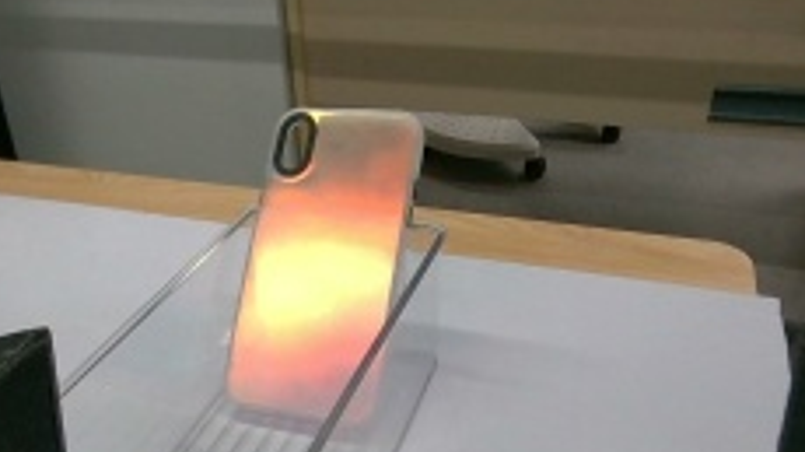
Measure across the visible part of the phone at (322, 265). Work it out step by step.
Actual span ≈ 14.3 cm
Opposite edges: (293, 414), (354, 111)
Span in the image = sqrt((354 - 293)^2 + (414 - 111)^2) = 309 px
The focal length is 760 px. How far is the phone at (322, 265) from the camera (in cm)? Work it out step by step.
Depth = focal length * actual span / span in the image = 760 * 14.3 / 309 = 35.2 cm
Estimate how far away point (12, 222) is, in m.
0.54
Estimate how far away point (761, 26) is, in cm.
121.7
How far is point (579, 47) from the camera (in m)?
1.34
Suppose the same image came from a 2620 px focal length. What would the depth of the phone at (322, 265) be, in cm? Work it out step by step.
Depth = focal length * actual span / span in the image = 2620 * 14.3 / 309 = 121.2 cm
